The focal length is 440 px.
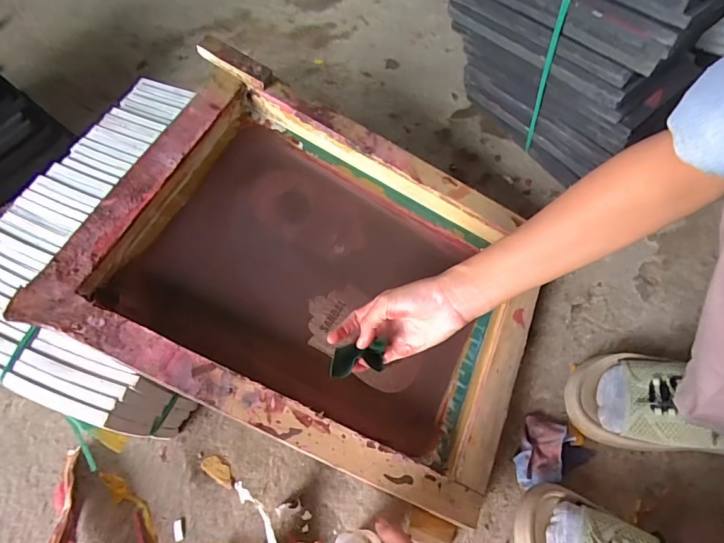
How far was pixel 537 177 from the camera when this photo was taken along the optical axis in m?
0.682

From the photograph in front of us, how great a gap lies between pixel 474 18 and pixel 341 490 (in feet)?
2.085

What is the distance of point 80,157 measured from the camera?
0.582 m

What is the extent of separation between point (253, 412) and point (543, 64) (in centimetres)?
55.8

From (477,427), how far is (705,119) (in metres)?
0.337

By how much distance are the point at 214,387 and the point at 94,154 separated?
37.7 cm

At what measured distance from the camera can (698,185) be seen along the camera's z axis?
1.032ft

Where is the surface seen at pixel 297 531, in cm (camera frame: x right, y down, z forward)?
(-6.9, 28.3, 47.9)

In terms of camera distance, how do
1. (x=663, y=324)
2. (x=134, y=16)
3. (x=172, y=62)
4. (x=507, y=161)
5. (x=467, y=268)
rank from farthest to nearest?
(x=134, y=16) → (x=172, y=62) → (x=507, y=161) → (x=663, y=324) → (x=467, y=268)

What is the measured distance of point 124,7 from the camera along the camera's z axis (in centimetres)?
106.1

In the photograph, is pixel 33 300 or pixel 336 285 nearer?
pixel 33 300

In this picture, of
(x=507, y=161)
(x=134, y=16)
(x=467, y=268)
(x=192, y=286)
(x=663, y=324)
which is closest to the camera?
(x=467, y=268)

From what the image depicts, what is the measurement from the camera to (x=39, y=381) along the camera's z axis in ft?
1.445

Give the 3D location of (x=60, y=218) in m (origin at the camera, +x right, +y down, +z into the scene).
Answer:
(-0.358, -0.063, 0.538)

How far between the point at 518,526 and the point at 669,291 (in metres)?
0.367

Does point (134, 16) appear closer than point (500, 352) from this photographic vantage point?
No

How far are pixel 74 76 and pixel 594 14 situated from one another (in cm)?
99.1

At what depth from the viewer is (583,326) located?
56.2 centimetres

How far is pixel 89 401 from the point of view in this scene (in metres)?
0.424

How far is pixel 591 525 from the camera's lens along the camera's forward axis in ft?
1.318

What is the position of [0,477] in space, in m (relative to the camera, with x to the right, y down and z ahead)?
(-0.426, 0.243, 0.530)

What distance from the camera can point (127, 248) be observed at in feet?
1.519

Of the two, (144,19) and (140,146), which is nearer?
(140,146)
